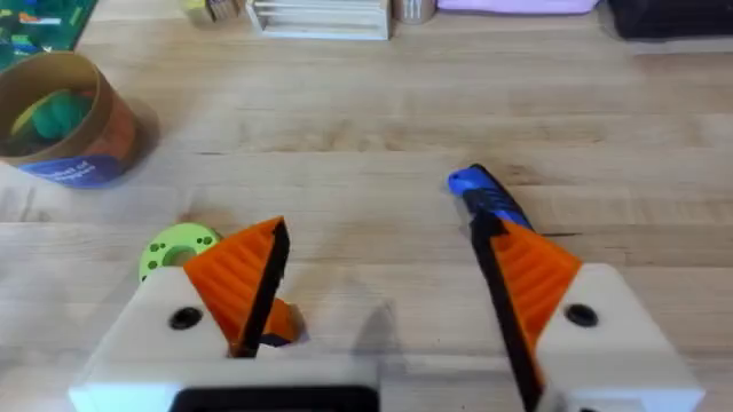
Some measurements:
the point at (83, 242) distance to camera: 18.9 inches.
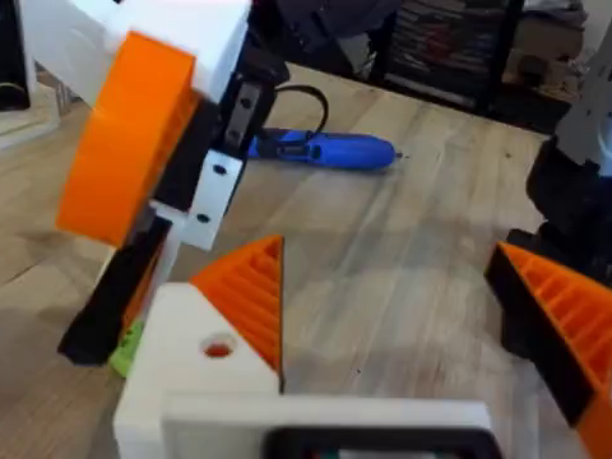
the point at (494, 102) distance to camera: 67.0 inches.
